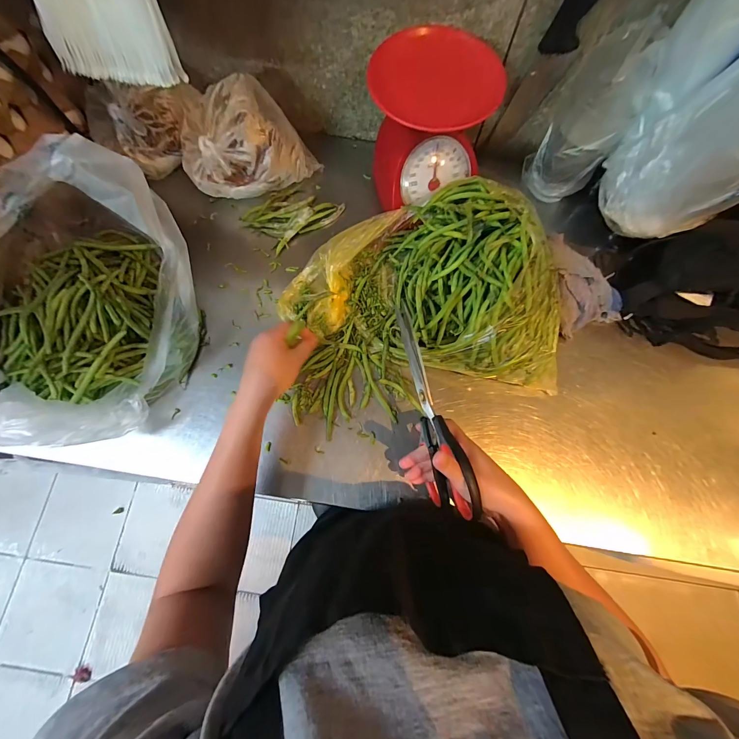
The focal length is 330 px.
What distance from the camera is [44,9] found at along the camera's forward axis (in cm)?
28.7

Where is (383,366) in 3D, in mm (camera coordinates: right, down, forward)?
(19, -4, 448)

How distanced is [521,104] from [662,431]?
50.9 centimetres

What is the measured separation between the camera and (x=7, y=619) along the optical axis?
1.108 meters

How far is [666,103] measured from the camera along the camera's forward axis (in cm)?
38.3

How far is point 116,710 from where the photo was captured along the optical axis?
0.187 meters

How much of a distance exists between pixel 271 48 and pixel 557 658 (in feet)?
2.351

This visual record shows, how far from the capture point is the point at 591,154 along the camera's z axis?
444mm

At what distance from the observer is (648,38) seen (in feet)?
1.159

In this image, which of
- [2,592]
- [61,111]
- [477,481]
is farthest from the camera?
[2,592]

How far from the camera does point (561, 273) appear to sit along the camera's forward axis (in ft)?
1.486

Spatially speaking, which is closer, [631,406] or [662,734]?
[662,734]

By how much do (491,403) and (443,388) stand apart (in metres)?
0.072

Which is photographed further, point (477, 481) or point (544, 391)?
point (544, 391)

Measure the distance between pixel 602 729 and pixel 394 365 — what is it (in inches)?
14.16

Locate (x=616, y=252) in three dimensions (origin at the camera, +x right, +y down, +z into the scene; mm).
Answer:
(391, -185, 516)

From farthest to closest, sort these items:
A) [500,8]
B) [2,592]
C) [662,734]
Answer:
1. [2,592]
2. [500,8]
3. [662,734]

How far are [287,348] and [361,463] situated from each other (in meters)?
0.177

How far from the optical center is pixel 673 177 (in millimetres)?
370

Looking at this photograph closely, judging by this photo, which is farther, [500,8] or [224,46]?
[224,46]

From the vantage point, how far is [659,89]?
38.4 cm

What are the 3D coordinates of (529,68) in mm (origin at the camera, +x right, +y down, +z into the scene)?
(216, -407, 441)

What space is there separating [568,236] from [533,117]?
0.255m
